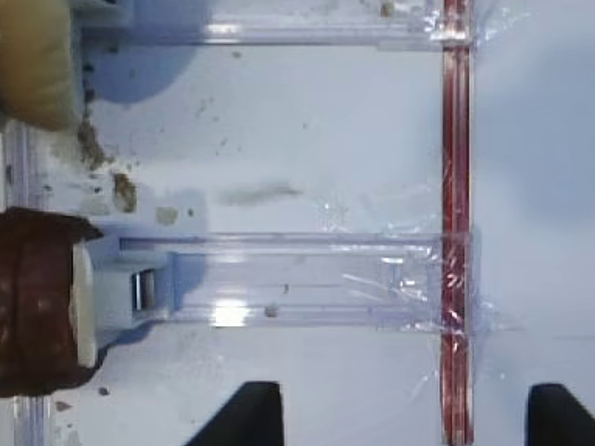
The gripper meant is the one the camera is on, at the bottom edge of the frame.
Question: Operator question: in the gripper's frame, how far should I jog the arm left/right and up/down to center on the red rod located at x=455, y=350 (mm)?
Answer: right by 20 millimetres and down by 76 millimetres

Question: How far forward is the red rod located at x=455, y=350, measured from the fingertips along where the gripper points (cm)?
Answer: 15.7 centimetres

